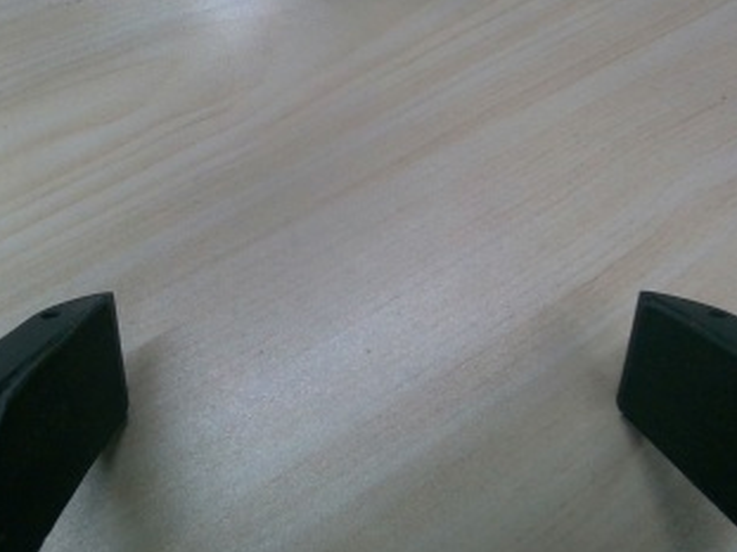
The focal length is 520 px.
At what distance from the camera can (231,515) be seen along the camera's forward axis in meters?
0.090

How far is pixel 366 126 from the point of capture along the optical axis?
0.131 metres

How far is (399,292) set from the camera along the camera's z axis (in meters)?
0.112

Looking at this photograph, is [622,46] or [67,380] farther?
[622,46]

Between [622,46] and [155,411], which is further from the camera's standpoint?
[622,46]

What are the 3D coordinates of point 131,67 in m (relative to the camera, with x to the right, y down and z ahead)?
(-0.065, -0.057, 0.134)

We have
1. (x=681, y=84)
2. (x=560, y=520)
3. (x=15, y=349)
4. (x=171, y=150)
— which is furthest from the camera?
(x=681, y=84)

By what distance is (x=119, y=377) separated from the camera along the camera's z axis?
0.276 ft

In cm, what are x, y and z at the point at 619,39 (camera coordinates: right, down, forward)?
(7.1, -6.7, 15.3)

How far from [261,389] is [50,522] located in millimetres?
43

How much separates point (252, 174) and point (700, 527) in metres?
0.114

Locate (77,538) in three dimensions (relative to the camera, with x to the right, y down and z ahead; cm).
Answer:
(-5.2, 4.7, 8.6)

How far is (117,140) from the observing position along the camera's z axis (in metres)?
0.123

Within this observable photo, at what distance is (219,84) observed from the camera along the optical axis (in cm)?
13.4

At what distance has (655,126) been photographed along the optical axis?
0.455 ft

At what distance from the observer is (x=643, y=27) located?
15.6cm

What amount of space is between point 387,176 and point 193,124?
2.02 inches

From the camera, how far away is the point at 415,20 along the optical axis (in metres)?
0.151

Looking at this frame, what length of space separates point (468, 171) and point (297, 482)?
81 millimetres

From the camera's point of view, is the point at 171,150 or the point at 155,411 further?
the point at 171,150

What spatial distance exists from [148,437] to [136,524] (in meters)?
0.015

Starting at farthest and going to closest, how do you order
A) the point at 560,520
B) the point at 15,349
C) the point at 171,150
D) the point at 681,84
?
1. the point at 681,84
2. the point at 171,150
3. the point at 560,520
4. the point at 15,349

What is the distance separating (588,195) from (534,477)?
0.067m
